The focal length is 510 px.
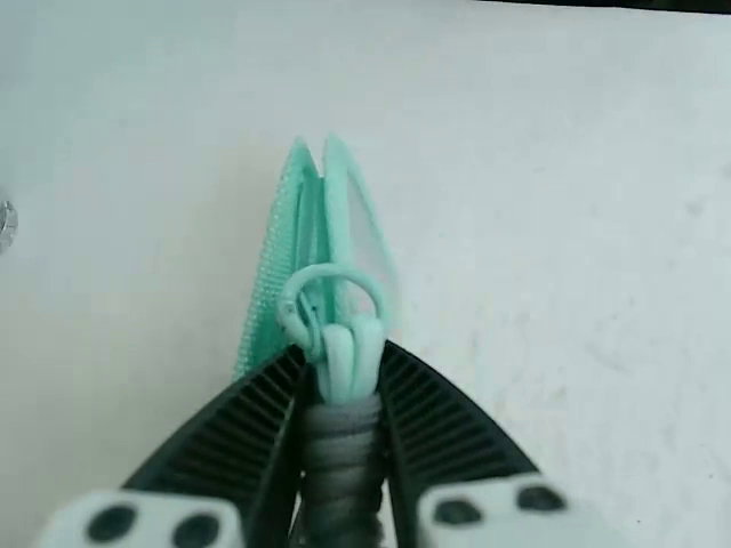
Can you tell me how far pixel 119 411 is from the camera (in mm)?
357

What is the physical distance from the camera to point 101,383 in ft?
1.203

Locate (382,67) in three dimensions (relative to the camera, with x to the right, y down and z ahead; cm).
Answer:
(0.4, -16.8, 42.0)

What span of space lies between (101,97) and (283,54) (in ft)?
0.564

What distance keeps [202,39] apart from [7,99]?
0.655 feet

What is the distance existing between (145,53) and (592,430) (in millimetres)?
480

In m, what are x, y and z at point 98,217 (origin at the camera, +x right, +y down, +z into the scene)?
(-0.225, -0.046, 0.418)

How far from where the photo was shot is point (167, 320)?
0.375 m

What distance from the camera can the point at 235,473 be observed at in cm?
8.7

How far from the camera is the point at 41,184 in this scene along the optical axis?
0.441 metres

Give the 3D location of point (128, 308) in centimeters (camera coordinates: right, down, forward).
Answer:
(-18.5, 2.5, 38.3)

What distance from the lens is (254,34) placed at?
0.457m

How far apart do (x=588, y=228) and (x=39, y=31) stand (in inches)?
21.67

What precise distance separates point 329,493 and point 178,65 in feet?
1.497

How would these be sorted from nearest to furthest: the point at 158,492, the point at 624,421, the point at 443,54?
the point at 158,492 < the point at 624,421 < the point at 443,54

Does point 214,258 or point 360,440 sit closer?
point 360,440

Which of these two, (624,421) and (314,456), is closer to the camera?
(314,456)

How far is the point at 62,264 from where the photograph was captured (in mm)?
408

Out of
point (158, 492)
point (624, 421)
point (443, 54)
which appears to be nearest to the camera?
point (158, 492)

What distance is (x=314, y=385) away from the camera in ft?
0.392

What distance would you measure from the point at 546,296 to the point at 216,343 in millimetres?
226

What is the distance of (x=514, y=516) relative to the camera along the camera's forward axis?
0.076 meters
